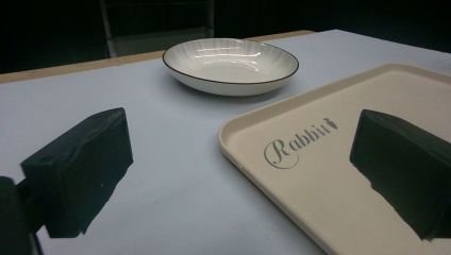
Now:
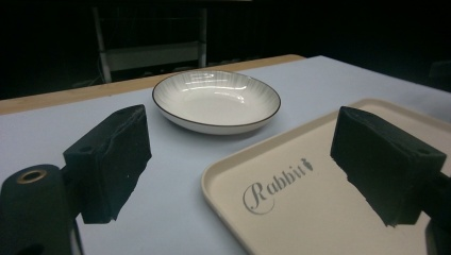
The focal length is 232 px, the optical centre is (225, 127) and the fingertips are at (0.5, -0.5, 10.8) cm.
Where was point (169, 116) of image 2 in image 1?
[180, 76]
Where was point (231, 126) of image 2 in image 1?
[248, 84]
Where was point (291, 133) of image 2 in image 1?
[311, 94]
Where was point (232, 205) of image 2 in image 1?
[253, 160]
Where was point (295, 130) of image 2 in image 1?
[315, 91]
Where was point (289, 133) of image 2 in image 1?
[309, 94]
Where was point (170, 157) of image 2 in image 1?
[183, 118]
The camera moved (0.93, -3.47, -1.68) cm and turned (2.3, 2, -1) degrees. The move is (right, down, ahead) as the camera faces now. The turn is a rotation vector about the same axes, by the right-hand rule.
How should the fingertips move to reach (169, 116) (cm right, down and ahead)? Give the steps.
Same point in image 1: (180, 76)
Lens distortion: small
With the camera's turn undone = (180, 76) rotated by (-2.3, -2, 1) degrees = (173, 85)
Disparity in y = 85 - 116 = -31 px
Pixels from centre = 85 - 127 = -42 px
Depth = (focal length * move down - pixels from centre * move ahead) / disparity = (232 * (-3.47) - (-42) * (-1.68)) / (-31) = (-805.04 - 70.56) / (-31) = -875.6 / (-31) = 28.2 cm
Right of the camera = (x - centre x) * depth / focal length = (169 - 225) * 28.2 / 232 = -6.8 cm
Down from the camera = (y - centre y) * depth / focal length = (116 - 127) * 28.2 / 232 = -1.3 cm
Offset = (right, down, depth) - fingertips = (-6.8, -1.3, 28.2) - (0.5, -0.5, 10.8) = (-7.3, -0.8, 17.4) cm
Would the fingertips close on that exact spot? no
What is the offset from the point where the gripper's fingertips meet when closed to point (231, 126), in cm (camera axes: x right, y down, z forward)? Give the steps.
Same point in image 1: (248, 84)
Lens distortion: small
With the camera's turn undone = (248, 84) rotated by (-2.3, -2, 1) degrees = (240, 94)
Disparity in y = 94 - 126 = -32 px
Pixels from centre = 94 - 127 = -33 px
Depth = (focal length * move down - pixels from centre * move ahead) / disparity = (232 * (-3.47) - (-33) * (-1.68)) / (-32) = (-805.04 - 55.44) / (-32) = -860.48 / (-32) = 26.9 cm
Right of the camera = (x - centre x) * depth / focal length = (231 - 225) * 26.9 / 232 = 0.7 cm
Down from the camera = (y - centre y) * depth / focal length = (126 - 127) * 26.9 / 232 = -0.1 cm
Offset = (right, down, depth) - fingertips = (0.7, -0.1, 26.9) - (0.5, -0.5, 10.8) = (0.2, 0.4, 16.1) cm
Would the fingertips close on that exact spot? no
